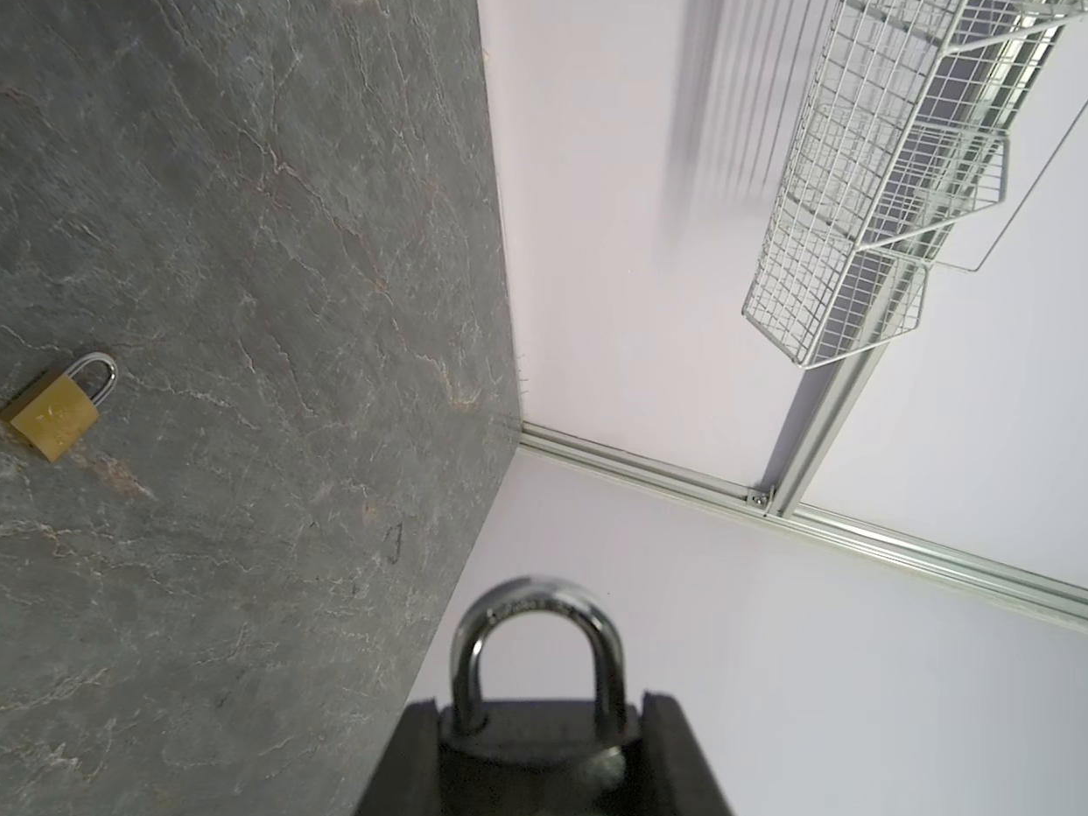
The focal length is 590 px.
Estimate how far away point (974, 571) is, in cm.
78.1
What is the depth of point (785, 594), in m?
0.806
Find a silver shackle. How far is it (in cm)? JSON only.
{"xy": [519, 596], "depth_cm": 9.2}
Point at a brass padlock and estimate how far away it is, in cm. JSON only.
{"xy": [52, 414], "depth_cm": 22.3}
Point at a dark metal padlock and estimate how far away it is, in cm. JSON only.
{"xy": [536, 793], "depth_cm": 7.5}
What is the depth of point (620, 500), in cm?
89.9
